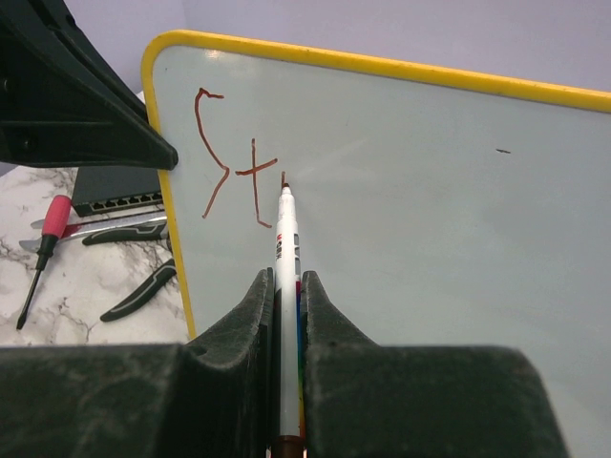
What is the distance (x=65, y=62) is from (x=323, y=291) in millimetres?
162

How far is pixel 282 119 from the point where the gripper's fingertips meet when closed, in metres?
0.085

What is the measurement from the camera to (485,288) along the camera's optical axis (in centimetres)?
21.1

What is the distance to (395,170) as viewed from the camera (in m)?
0.186

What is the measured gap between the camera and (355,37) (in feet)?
1.924

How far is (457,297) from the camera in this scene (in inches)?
8.63

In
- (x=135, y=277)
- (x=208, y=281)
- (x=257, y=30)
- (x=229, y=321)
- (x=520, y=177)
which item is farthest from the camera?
(x=257, y=30)

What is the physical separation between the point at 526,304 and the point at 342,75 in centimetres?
16.2

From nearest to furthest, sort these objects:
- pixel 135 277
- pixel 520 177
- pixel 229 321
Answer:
pixel 229 321, pixel 520 177, pixel 135 277

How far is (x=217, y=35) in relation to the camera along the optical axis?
0.168 metres

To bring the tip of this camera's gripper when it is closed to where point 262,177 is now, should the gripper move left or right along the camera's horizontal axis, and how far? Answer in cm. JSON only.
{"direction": "left", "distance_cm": 2.0}

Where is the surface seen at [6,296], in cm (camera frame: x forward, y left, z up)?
(40.1, 32.9, -7.0)

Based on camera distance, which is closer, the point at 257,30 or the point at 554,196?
the point at 554,196

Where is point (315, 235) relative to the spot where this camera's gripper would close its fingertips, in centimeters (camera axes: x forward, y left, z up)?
(7.1, -1.0, 1.8)

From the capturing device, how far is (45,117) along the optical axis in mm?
181

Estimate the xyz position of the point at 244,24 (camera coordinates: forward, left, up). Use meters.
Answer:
(0.681, 0.117, 0.381)

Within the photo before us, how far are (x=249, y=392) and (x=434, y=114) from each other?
0.146m

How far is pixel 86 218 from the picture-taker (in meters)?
0.469

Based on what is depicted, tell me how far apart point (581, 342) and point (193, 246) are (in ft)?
0.803

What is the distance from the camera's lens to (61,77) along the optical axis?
17.1 cm

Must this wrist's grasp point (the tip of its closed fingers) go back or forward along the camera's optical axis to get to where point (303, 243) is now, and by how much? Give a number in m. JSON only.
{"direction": "forward", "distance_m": 0.077}

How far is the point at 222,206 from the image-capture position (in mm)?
226

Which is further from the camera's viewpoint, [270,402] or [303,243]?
[303,243]

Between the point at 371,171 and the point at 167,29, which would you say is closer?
the point at 371,171

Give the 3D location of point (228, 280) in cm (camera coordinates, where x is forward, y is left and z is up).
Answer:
(25.9, 5.5, -3.3)

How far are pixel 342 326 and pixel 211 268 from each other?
182 mm

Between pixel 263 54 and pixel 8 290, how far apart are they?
41.5cm
